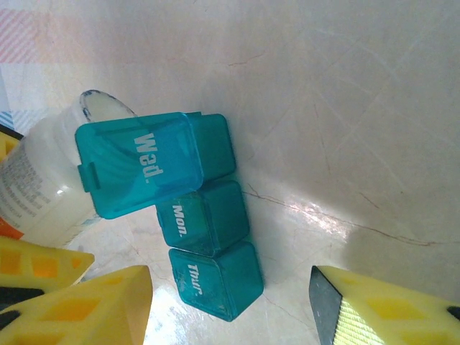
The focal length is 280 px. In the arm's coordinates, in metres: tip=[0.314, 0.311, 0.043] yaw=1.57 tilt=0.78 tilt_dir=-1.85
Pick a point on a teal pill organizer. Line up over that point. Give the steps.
Teal pill organizer: at (221, 285)
Spot straight below the gripper: (284, 244)
Gap right in the image: about -0.015 m
Gap up in the image: about -0.015 m
Image right, in the arm's axes = (cos(yaw), sin(yaw)) = (cos(1.57), sin(1.57)) = (0.001, 1.000)
Image up, in the arm's axes = (-sin(yaw), cos(yaw)) = (-1.000, 0.001)
Move = gap right * image right + gap up * image up = -0.015 * (0.001, 1.000) + (-0.015) * (-1.000, 0.001) = (0.015, -0.015) m
Target = tip + move = (0.314, 0.311) + (0.015, -0.015) = (0.329, 0.296) m
Distance to move = sqrt(0.015^2 + (-0.015)^2) = 0.021 m
Lined up already (within 0.02 m)? 0.021 >= 0.02, so no
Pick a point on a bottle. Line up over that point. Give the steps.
Bottle: at (47, 208)
Spot straight below the gripper: (284, 244)
Gap right in the image: about -0.060 m
Gap up in the image: about 0.019 m
Image right, in the arm's axes = (cos(yaw), sin(yaw)) = (cos(1.57), sin(1.57)) = (0.001, 1.000)
Image up, in the arm's axes = (-sin(yaw), cos(yaw)) = (-1.000, 0.001)
Move = gap right * image right + gap up * image up = -0.060 * (0.001, 1.000) + 0.019 * (-1.000, 0.001) = (-0.019, -0.060) m
Target = tip + move = (0.314, 0.311) + (-0.019, -0.060) = (0.295, 0.251) m
Distance to move = sqrt((-0.019)^2 + (-0.060)^2) = 0.063 m
Lined up already (within 0.02 m)? 0.063 >= 0.02, so no
